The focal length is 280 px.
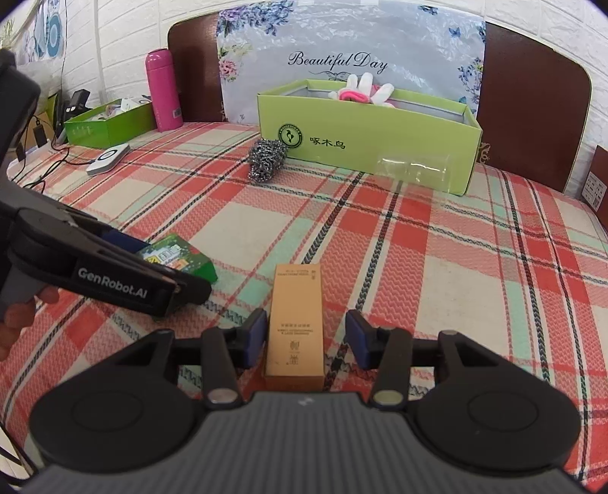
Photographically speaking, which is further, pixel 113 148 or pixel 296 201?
pixel 113 148

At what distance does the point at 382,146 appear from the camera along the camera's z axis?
306 millimetres

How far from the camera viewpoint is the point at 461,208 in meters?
0.285

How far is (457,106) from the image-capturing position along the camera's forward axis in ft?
1.165

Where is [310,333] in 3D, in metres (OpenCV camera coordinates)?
(0.003, 0.041, 0.128)

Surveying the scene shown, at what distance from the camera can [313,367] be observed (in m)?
0.115

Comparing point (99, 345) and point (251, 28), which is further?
point (251, 28)

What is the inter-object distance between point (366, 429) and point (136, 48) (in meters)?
0.884

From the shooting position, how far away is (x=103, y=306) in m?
0.182

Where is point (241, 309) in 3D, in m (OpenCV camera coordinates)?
(-0.043, 0.044, 0.187)

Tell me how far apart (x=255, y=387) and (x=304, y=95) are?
450mm

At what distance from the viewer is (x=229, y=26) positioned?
41.1 cm

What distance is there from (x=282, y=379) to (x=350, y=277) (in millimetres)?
113

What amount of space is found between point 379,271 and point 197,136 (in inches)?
16.77

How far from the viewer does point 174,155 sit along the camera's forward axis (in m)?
0.405

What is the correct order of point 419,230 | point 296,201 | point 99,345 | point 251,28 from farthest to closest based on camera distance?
point 251,28 → point 296,201 → point 419,230 → point 99,345

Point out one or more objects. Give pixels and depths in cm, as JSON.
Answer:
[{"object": "green tray", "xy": [106, 124], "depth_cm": 44.2}, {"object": "packet", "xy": [179, 258], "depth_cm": 19.9}, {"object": "gold carton", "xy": [296, 323], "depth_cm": 13.3}]

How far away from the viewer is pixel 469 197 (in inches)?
11.93
